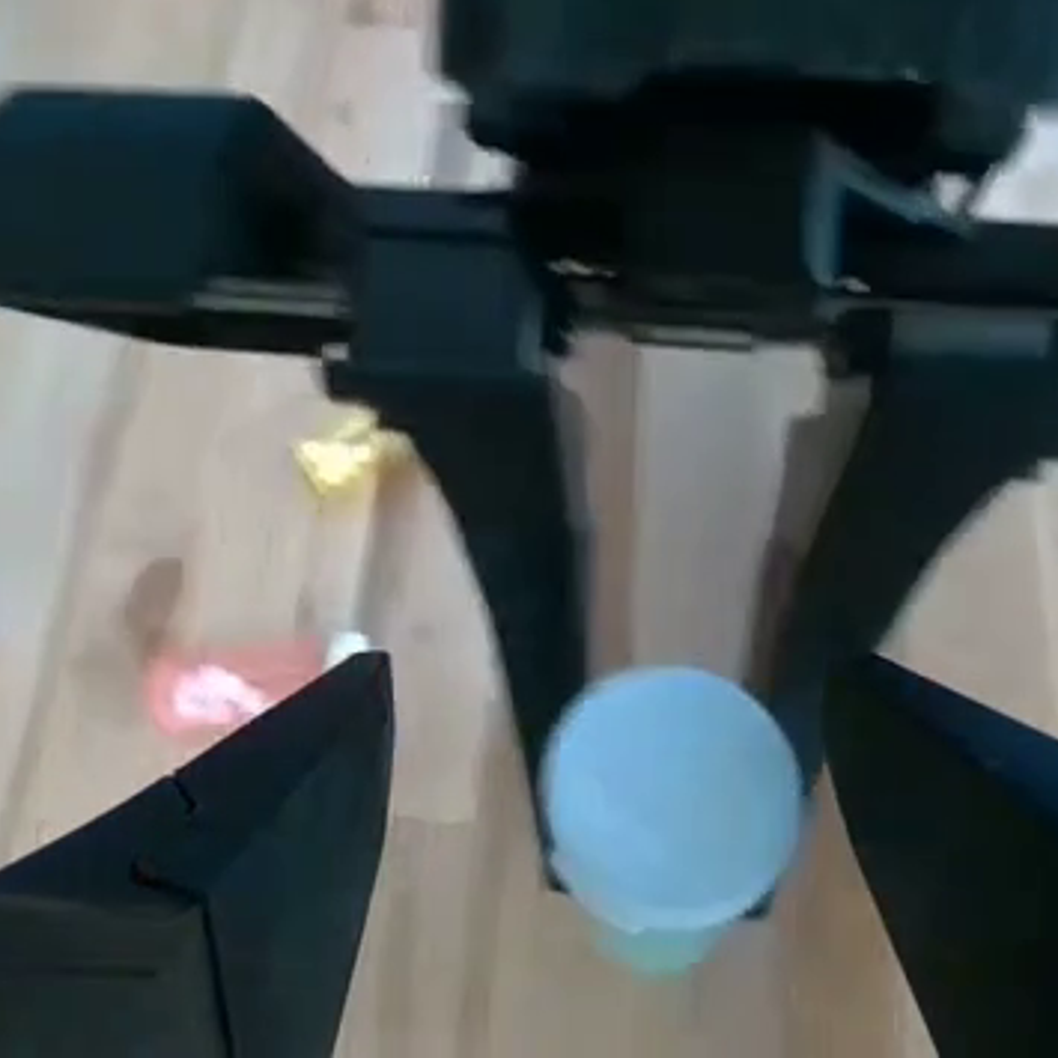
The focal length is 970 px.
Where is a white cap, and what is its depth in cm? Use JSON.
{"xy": [669, 773], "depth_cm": 10.7}
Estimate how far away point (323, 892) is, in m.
0.080
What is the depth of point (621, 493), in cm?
32.3
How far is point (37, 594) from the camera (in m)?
0.305
